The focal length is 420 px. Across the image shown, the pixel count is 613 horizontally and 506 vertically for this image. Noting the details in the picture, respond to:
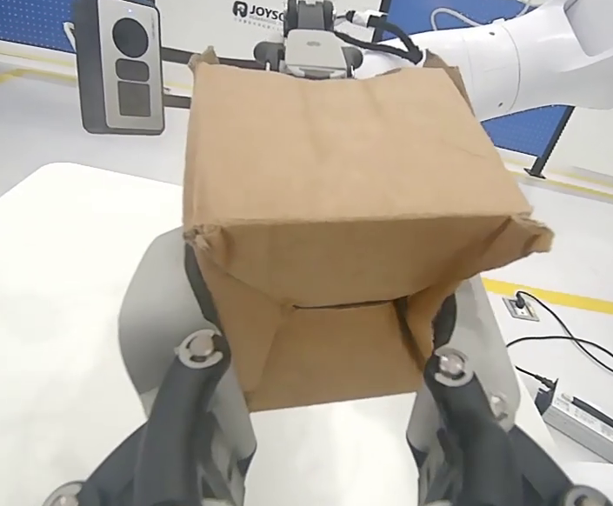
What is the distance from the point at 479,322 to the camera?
102mm

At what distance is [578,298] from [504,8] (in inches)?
74.70

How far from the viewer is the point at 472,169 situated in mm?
100

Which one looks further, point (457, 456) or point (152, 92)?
point (152, 92)

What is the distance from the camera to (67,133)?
6.904ft

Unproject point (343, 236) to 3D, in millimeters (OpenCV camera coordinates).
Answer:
(8, -4, 95)

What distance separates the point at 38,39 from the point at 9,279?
10.351 ft

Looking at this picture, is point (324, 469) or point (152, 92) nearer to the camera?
point (152, 92)

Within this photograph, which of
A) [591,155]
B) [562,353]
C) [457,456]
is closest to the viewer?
[457,456]

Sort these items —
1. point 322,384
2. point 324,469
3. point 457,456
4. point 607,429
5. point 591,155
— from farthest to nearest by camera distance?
point 591,155 → point 607,429 → point 324,469 → point 322,384 → point 457,456

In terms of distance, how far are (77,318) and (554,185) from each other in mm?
3438

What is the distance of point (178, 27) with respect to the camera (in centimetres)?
269.8

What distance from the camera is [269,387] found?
0.125 meters

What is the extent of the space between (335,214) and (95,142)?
7.634 ft

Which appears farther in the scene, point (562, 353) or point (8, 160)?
point (8, 160)

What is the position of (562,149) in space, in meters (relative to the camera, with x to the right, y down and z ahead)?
(1.998, -0.816, 3.128)

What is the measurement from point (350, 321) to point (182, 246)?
0.057 m

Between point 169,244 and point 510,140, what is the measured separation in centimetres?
347.9

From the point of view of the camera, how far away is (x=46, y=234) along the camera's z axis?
449 mm

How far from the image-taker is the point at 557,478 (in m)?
0.074

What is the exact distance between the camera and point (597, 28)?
1.035 feet

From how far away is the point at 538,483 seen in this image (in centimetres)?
7.3

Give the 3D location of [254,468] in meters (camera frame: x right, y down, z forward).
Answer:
(-0.037, 0.151, 0.288)
